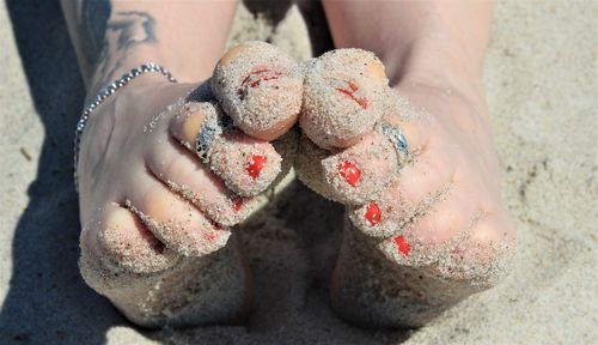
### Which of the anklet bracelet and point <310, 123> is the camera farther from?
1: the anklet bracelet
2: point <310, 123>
1

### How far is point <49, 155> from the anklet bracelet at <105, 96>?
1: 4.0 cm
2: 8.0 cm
2

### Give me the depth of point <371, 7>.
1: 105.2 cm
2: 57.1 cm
2

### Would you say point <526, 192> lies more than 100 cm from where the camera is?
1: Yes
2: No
2

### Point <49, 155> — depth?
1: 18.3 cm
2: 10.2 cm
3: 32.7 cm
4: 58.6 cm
4

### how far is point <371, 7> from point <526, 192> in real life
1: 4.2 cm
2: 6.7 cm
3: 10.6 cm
3

